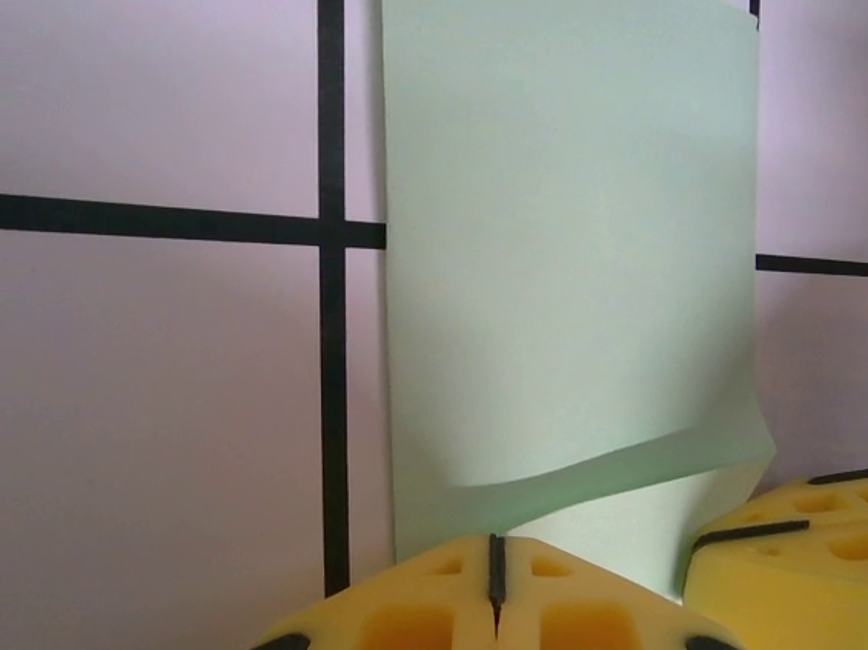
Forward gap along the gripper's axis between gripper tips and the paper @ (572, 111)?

50 mm.

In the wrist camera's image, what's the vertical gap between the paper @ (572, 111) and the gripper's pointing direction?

Up: 61 mm.

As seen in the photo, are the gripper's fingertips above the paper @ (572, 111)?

No.

